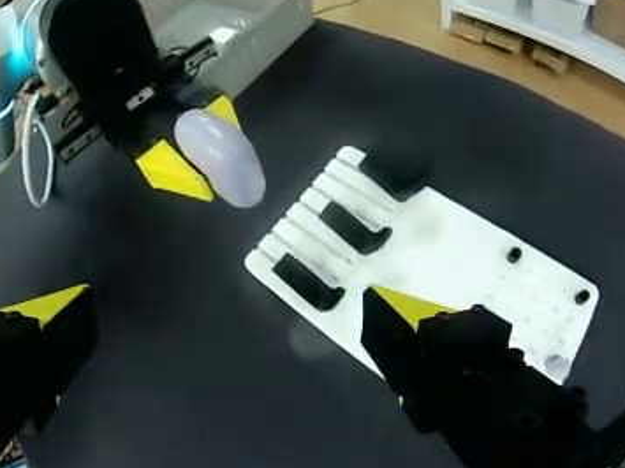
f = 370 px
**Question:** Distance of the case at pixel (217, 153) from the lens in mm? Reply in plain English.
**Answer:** Its depth is about 163 mm.

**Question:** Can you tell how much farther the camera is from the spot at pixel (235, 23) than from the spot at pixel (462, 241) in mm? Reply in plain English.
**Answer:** About 223 mm.

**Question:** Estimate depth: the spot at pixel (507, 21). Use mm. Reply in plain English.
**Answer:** Roughly 1281 mm.

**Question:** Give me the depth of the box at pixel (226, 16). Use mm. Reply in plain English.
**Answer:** Estimated at 546 mm.

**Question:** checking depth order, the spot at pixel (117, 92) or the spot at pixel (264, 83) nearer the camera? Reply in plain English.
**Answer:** It's the spot at pixel (117, 92).

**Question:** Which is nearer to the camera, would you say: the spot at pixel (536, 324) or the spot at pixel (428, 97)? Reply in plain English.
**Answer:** It looks like the spot at pixel (536, 324) is nearer.

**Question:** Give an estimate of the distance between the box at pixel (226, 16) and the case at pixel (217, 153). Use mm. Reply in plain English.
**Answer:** About 517 mm, straight-line.

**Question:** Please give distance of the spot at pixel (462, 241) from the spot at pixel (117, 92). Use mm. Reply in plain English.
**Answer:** Straight line: 296 mm.

